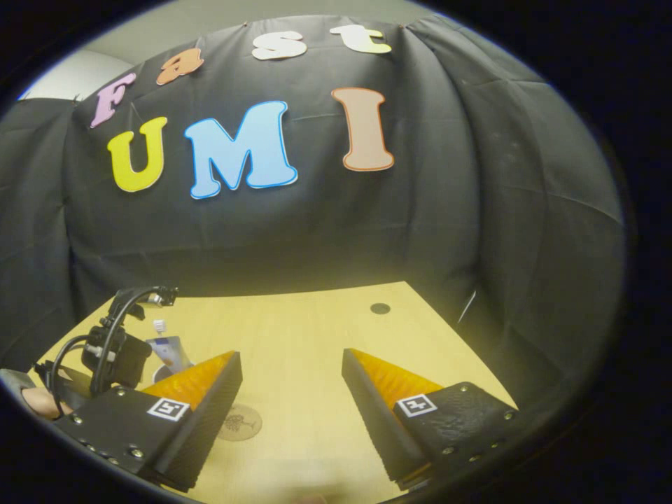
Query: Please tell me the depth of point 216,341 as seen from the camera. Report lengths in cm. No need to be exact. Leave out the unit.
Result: 43
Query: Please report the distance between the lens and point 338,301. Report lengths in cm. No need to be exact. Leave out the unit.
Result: 63
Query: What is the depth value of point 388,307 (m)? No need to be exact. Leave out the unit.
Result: 0.58
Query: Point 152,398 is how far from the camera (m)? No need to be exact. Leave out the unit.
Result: 0.05
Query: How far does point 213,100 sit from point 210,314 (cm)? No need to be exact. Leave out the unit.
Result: 80
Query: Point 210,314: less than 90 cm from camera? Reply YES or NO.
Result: YES
